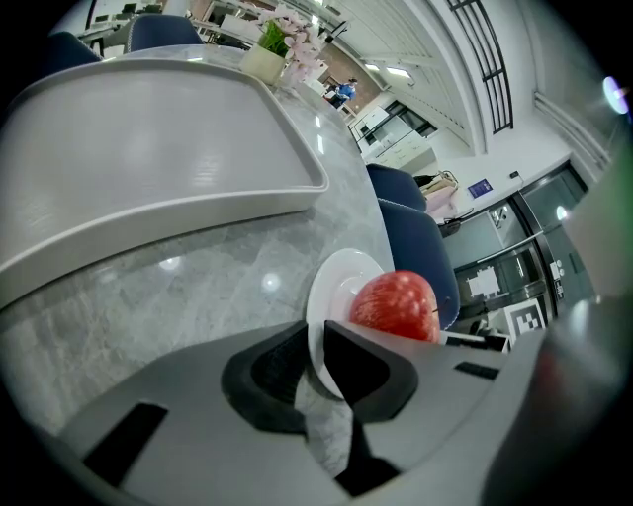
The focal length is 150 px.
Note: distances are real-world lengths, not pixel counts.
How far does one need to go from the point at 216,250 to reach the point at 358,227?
0.19m

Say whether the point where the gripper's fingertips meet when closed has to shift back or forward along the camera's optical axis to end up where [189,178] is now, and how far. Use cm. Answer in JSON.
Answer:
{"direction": "back", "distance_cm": 3.2}

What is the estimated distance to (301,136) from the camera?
0.15 metres

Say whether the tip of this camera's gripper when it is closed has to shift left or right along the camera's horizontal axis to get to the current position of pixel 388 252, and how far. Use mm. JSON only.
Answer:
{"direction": "right", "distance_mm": 131}

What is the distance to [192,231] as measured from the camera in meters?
0.08

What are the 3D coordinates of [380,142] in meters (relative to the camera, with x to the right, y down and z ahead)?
(1.968, -3.212, 3.666)

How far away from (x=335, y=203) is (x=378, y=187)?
60.6cm

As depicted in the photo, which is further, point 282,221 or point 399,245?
point 399,245

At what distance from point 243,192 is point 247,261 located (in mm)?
46

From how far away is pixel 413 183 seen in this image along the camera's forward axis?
594 mm

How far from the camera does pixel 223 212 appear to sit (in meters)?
0.08

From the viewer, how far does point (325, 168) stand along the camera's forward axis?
22.9 cm

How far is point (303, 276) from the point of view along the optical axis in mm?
125

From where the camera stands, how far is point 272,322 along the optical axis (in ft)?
0.31

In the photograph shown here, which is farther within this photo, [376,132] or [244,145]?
[376,132]

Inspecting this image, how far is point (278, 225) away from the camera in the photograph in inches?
4.99

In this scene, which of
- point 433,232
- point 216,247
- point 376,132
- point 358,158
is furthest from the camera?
point 376,132

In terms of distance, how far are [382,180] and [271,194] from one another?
29.97 inches

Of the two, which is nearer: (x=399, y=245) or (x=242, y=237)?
(x=242, y=237)

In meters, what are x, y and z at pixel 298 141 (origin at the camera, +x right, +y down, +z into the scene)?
(-0.018, -0.126, 0.150)

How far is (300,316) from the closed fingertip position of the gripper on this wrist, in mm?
21

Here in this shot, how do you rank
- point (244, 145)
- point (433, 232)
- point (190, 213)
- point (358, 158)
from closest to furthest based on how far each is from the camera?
point (190, 213)
point (244, 145)
point (433, 232)
point (358, 158)

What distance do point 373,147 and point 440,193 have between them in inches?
105.43

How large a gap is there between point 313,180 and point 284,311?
5.22 inches

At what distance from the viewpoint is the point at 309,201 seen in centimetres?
13.7

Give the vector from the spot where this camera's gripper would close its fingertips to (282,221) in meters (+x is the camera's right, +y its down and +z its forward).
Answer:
(-0.036, -0.079, 0.022)

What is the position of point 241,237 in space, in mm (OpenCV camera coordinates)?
(-52, -9, 101)
